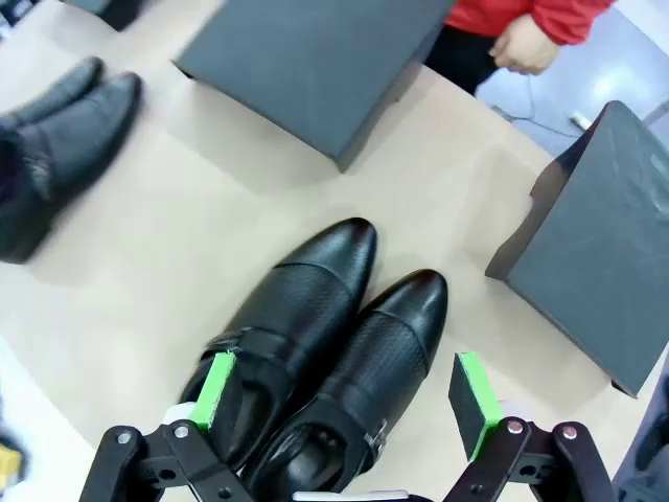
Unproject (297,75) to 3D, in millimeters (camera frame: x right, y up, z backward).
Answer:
(-35, 169, -319)

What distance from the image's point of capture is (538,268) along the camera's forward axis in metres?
0.298

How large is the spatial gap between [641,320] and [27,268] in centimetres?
67.6

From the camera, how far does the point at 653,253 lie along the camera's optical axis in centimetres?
27.7

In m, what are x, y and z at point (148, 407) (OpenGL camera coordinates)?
(-0.186, -0.149, -0.325)

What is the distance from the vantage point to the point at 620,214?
11.22 inches

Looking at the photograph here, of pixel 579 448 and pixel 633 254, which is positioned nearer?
pixel 579 448

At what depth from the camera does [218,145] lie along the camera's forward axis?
383 millimetres

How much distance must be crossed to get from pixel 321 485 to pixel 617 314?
0.302 metres

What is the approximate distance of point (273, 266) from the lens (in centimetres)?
35.9

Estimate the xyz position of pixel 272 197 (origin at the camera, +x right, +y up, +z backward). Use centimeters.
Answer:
(-6.3, 6.2, -37.3)

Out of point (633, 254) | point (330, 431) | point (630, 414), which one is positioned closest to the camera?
point (330, 431)

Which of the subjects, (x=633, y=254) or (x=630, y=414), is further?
(x=630, y=414)

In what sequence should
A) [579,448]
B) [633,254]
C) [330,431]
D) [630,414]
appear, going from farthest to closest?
[630,414] → [633,254] → [330,431] → [579,448]

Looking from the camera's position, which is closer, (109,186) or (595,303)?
(595,303)

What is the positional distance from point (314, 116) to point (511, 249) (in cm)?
22.1

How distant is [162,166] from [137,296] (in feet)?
0.468

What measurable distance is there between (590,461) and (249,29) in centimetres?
41.1

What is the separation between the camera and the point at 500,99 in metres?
1.483

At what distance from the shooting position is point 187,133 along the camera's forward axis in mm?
385

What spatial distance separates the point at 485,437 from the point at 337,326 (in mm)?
193

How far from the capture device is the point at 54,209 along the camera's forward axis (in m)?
0.335

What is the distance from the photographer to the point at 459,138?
1.299 ft
